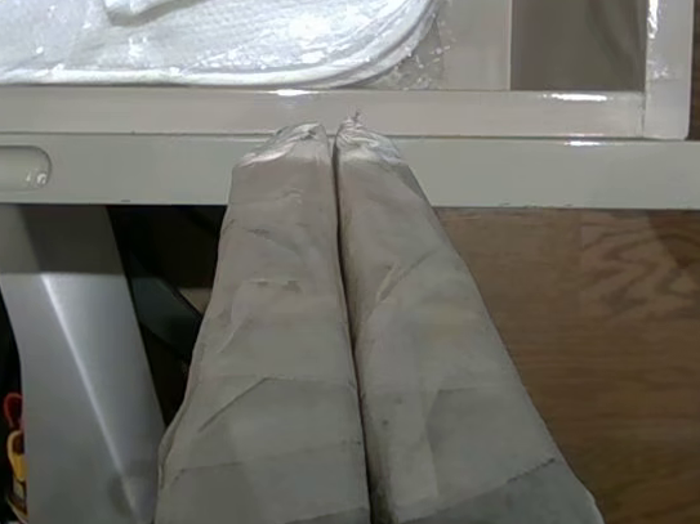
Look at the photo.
1. Checking: how far is pixel [88, 374] from my camera right now?
A. 84.1 centimetres B. 54.7 centimetres
B. 54.7 centimetres
2. Pixel [159, 166] and pixel [565, 291]: which one is nearer to the camera?
A. pixel [565, 291] B. pixel [159, 166]
B. pixel [159, 166]
3. what depth is pixel [36, 61] at
A. 35.1 centimetres B. 72.8 centimetres C. 16.9 centimetres
A. 35.1 centimetres
4. Depth reading at pixel [458, 76]?
A. 28.5 centimetres B. 40.2 centimetres
B. 40.2 centimetres
